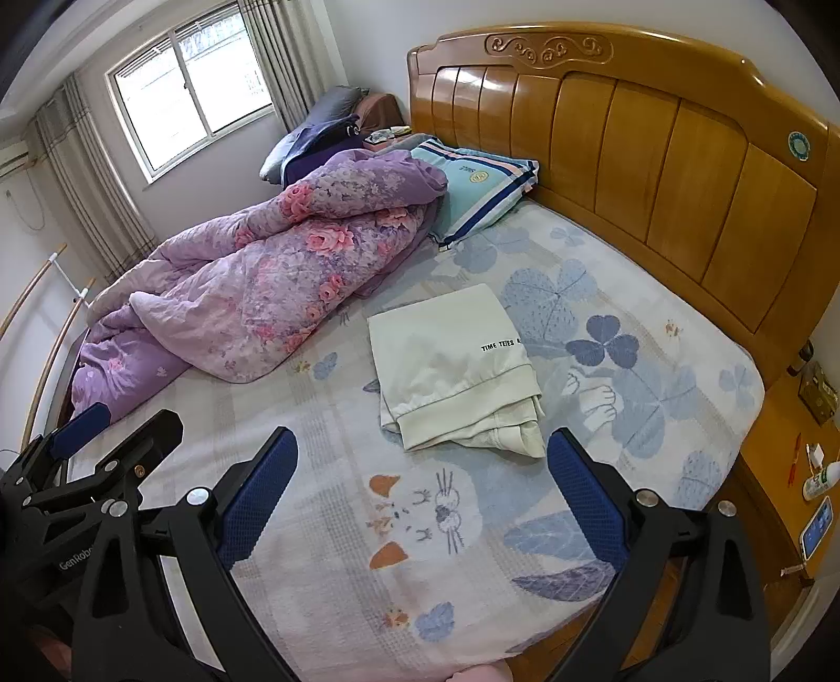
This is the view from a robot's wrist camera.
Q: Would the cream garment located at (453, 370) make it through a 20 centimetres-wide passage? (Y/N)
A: N
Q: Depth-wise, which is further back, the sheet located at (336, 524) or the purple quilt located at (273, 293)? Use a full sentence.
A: Of the pair the sheet located at (336, 524) and the purple quilt located at (273, 293), the one farther out is the purple quilt.
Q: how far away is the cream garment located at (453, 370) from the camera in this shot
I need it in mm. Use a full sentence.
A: Looking through the camera, the cream garment located at (453, 370) is about 571 millimetres away.
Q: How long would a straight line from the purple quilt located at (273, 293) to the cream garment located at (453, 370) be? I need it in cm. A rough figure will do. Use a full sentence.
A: As the crow flies, the purple quilt located at (273, 293) to the cream garment located at (453, 370) is 47 centimetres.
